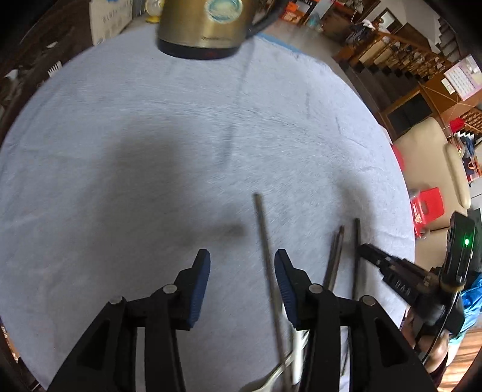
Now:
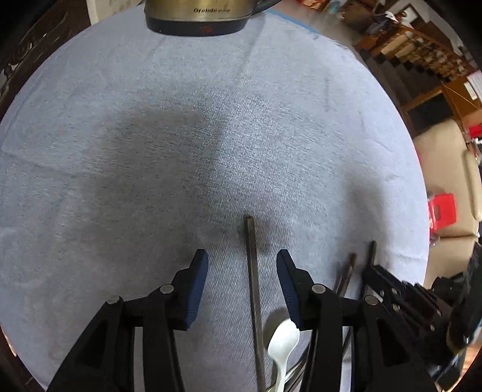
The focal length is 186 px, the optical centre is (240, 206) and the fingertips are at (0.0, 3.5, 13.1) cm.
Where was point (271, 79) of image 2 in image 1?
[264, 95]
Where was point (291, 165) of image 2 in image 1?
[283, 159]
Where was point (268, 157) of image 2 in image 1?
[266, 153]
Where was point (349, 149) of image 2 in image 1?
[329, 147]
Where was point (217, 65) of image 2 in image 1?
[222, 85]
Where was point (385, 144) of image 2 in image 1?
[360, 142]
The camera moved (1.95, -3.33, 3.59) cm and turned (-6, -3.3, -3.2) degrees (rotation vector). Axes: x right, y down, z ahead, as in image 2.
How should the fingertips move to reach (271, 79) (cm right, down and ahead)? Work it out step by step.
Same point in image 1: (264, 95)
Lens distortion: too large to triangulate
Depth: about 15.7 cm
Right of the camera: about 3.2 cm
Down from the camera: about -13.1 cm
From the fingertips = (right, down, depth) - fingertips = (3.2, -13.1, 15.7) - (0.0, 3.5, 13.1) = (3.2, -16.6, 2.6) cm
If I closed now, would that point be between the fingertips? no
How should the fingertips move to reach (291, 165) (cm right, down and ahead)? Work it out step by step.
Same point in image 1: (283, 159)
Lens distortion: small
Corrected for the turn = (283, 159) rotated by (6, 3.3, 3.2) degrees = (299, 140)
Shift in y = 140 - 165 = -25 px
Pixels from centre = 140 - 206 = -66 px
Depth = (focal length * move down - pixels from centre * move ahead) / shift = (186 * (-3.33) - (-66) * 3.59) / (-25) = (-619.38 - (-236.94)) / (-25) = -382.44 / (-25) = 15.3 cm
Right of the camera: about 4.5 cm
Down from the camera: about -3.5 cm
From the fingertips = (right, down, depth) - fingertips = (4.5, -3.5, 15.3) - (0.0, 3.5, 13.1) = (4.5, -7.0, 2.2) cm
If I closed now, would that point be between the fingertips? no
